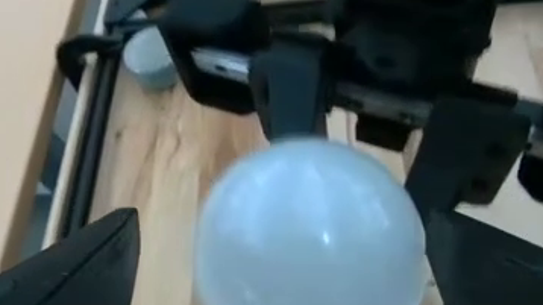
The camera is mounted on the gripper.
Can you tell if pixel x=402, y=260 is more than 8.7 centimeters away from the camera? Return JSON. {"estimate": true}
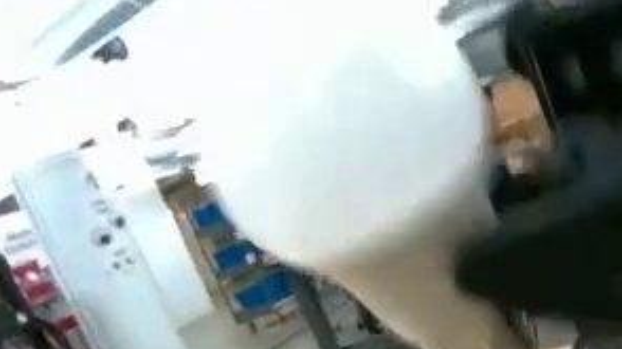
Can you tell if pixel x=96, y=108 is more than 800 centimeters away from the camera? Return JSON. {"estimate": false}
